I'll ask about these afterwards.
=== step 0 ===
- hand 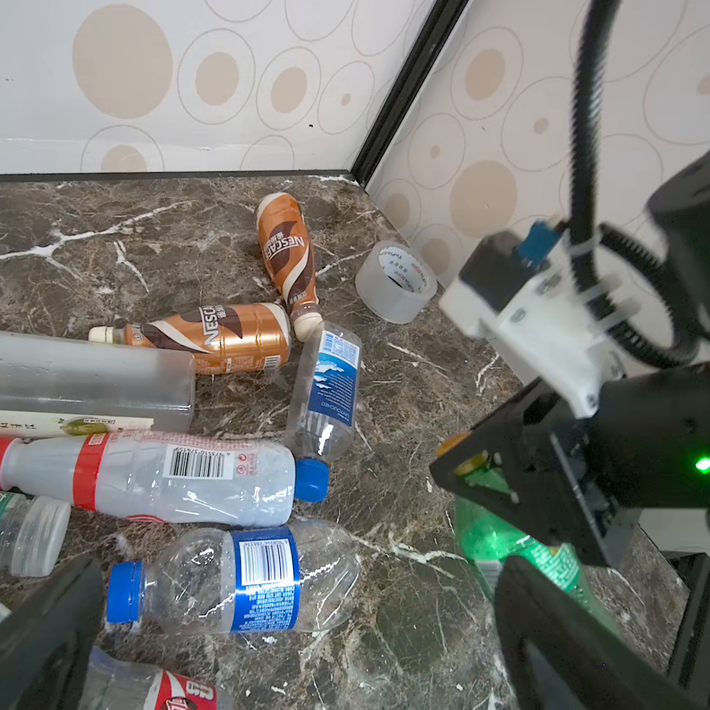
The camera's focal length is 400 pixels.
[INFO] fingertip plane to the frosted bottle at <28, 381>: 16 cm
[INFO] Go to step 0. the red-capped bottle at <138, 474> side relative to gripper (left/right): Left
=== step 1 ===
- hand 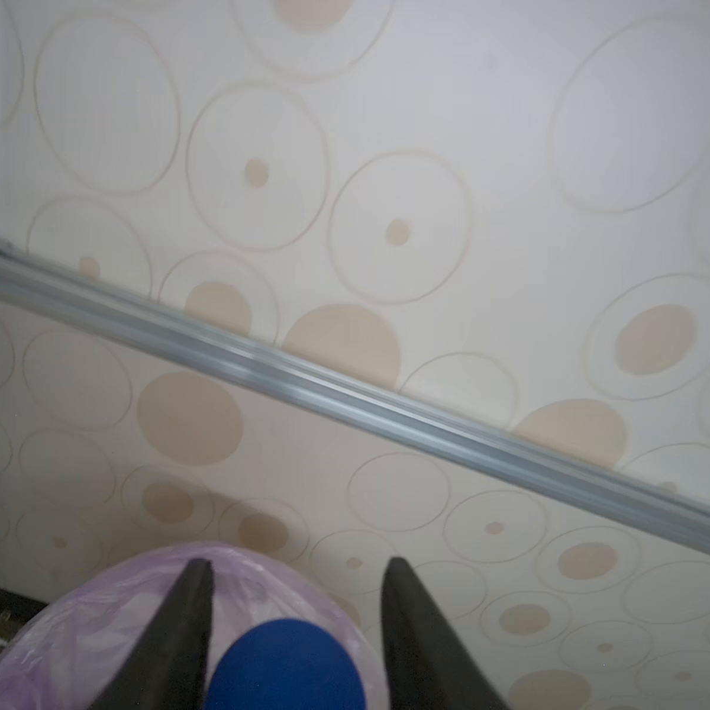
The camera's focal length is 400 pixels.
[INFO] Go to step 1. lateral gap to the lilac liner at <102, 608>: Left: 13 cm
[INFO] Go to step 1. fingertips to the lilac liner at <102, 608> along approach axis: 11 cm
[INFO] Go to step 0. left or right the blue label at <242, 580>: Left
